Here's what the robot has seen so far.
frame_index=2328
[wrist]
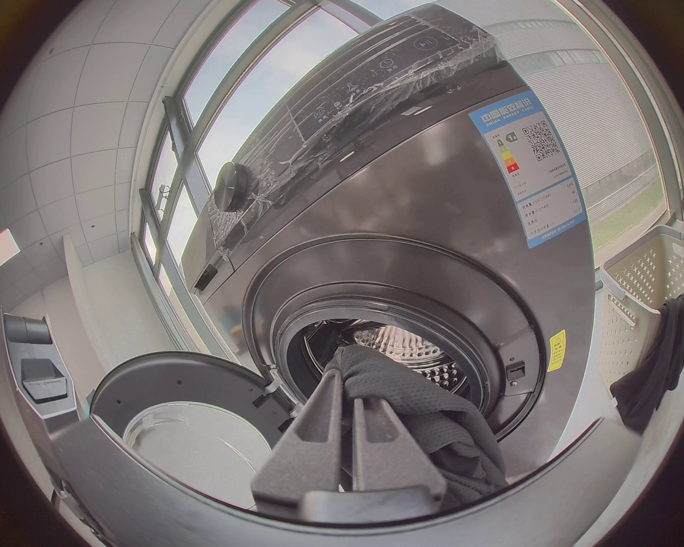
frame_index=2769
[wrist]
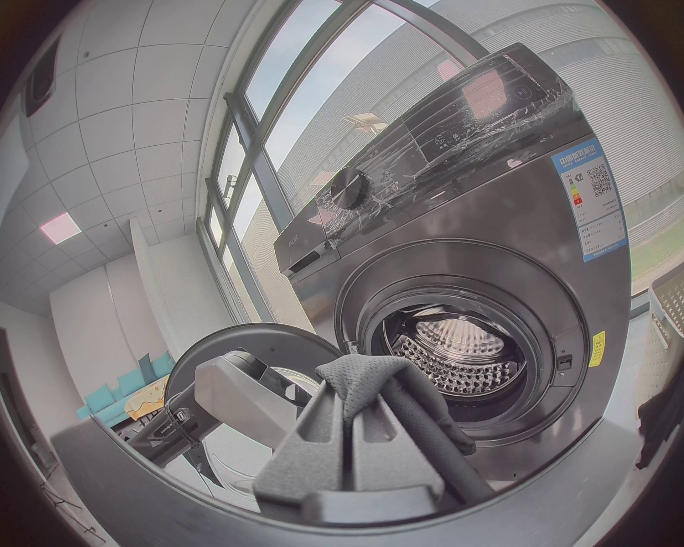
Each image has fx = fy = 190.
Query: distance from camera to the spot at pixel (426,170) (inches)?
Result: 7.0
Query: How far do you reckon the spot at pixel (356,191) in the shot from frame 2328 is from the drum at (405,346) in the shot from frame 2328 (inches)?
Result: 20.5
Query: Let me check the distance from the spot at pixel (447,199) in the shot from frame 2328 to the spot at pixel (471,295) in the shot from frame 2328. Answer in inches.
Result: 3.4
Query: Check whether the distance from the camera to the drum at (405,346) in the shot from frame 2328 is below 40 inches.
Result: Yes.
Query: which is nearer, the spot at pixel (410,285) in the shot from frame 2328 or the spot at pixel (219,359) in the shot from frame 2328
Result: spot at pixel (410,285) in the shot from frame 2328
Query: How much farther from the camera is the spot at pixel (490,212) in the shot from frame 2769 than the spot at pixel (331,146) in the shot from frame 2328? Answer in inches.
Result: 0.9
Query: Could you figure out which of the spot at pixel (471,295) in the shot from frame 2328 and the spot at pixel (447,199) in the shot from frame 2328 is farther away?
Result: spot at pixel (471,295) in the shot from frame 2328
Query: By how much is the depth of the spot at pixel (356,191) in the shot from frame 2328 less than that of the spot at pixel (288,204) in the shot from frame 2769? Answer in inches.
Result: 51.0
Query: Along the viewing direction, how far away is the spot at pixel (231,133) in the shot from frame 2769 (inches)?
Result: 66.4
